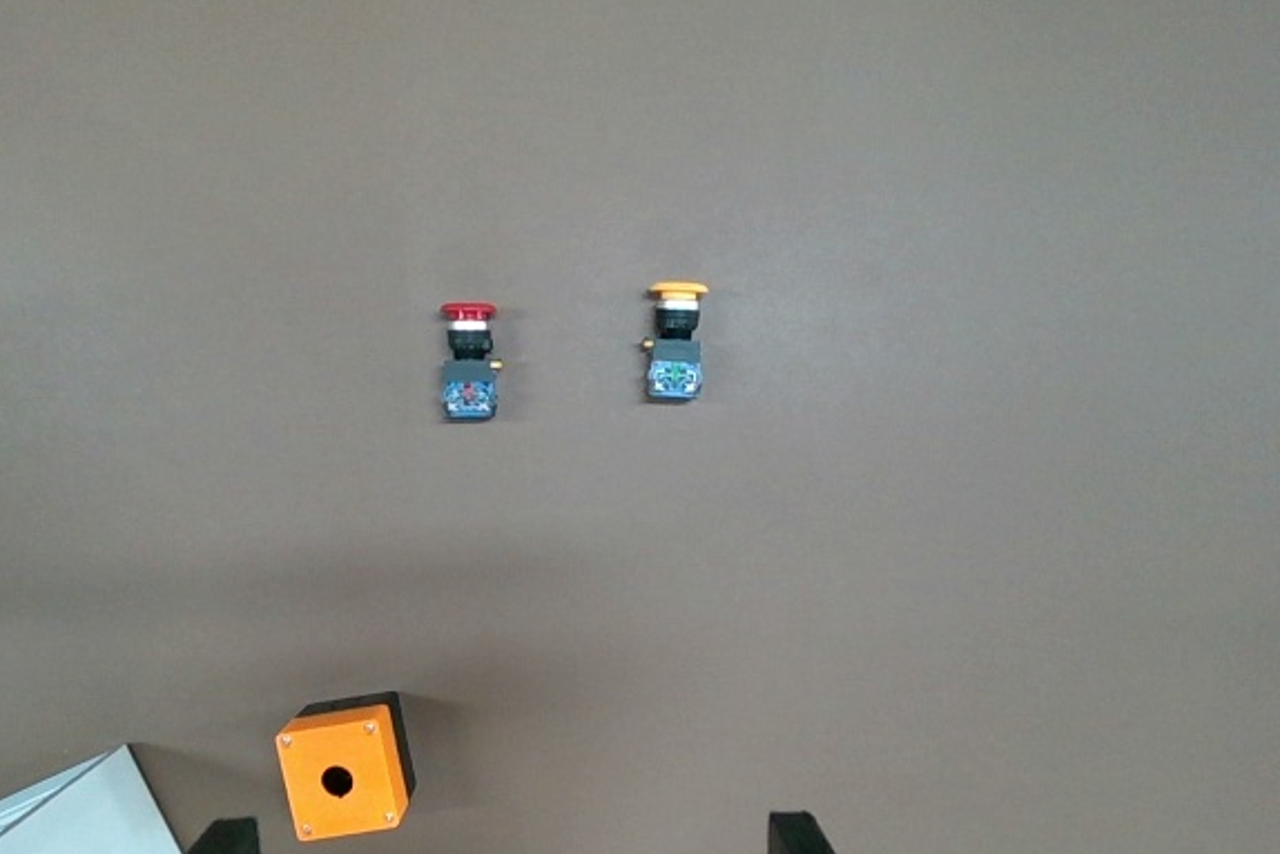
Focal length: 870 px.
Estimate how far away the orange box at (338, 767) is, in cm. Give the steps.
True size ≈ 8.6 cm
Edge pixels: (284, 777), (409, 756)
Apparent size = √((409 − 284)² + (777 − 756)²) = 127 px
Distance from the camera = focal length × true size / apparent size = 870 × 8.6 / 127 = 58.9 cm
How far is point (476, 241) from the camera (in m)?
0.598
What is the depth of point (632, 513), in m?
0.622
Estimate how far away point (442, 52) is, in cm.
58.2
